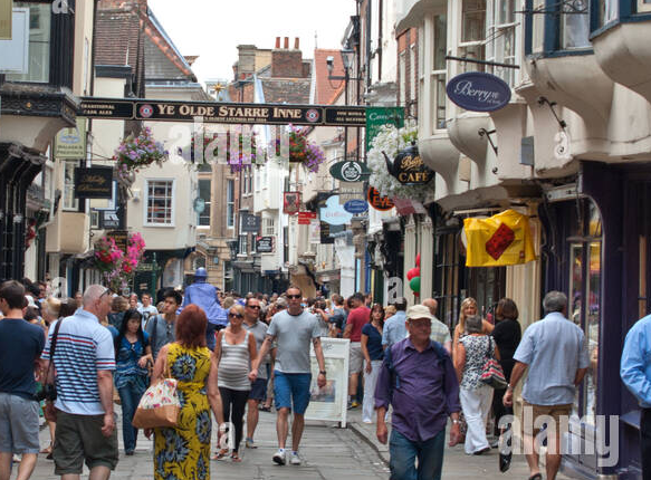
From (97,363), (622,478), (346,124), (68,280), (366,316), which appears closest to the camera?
(97,363)

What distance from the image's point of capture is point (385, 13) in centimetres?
4431

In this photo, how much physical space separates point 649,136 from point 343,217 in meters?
32.2

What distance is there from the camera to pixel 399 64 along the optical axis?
37228mm

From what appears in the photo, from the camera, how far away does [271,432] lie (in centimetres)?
2598

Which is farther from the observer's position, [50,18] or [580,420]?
[50,18]

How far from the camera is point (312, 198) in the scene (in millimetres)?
63838

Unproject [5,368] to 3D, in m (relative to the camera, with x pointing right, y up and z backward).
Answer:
(-2.56, -1.03, -13.24)

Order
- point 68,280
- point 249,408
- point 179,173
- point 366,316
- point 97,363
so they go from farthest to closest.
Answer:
point 179,173, point 68,280, point 366,316, point 249,408, point 97,363

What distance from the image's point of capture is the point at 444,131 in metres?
27.3

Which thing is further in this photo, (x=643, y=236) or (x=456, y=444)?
(x=456, y=444)

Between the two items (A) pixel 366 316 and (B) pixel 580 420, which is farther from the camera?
(A) pixel 366 316

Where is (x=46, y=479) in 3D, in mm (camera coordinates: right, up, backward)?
(-2948, -2531, -17552)

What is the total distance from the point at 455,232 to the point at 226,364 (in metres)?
11.8

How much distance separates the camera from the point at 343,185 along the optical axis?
167 feet

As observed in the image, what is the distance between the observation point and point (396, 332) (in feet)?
77.4

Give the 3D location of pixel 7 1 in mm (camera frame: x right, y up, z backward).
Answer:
(-4038, 3027, -20936)

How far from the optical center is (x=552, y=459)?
16.2m

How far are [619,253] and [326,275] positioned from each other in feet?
180

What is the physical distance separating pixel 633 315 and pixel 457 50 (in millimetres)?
8774

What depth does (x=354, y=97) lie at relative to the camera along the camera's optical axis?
56.4 meters

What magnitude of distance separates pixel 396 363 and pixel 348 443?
34.1 feet

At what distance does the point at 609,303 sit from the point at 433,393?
497 cm
